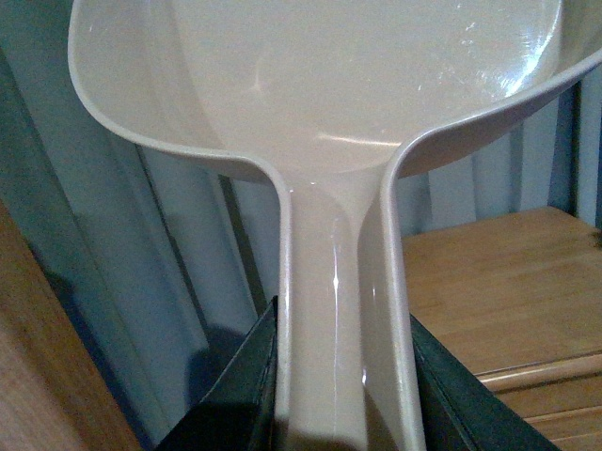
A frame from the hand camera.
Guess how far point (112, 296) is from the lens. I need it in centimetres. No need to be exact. 73 cm
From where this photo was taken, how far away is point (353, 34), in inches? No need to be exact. 7 in
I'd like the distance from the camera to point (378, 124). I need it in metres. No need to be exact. 0.17 m
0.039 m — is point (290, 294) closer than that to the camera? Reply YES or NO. NO
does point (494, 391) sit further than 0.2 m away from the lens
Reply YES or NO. YES
